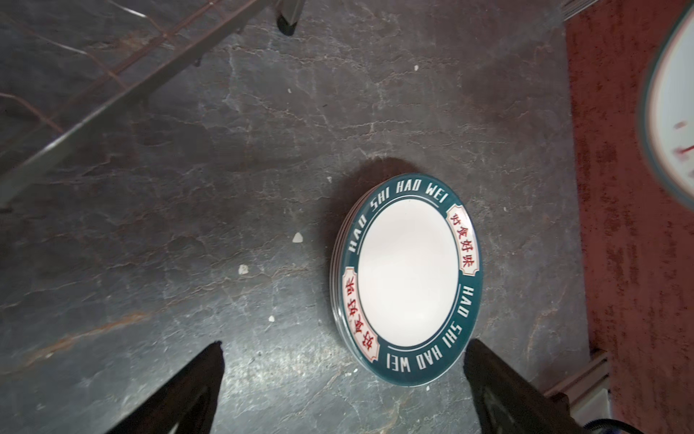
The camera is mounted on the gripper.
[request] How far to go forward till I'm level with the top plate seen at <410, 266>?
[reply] 12.6 centimeters
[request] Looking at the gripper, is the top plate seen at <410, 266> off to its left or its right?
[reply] right
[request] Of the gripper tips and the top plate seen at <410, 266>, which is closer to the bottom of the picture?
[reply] the gripper tips
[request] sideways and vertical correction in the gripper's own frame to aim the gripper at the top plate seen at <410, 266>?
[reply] right 6.6 centimeters / down 5.7 centimeters
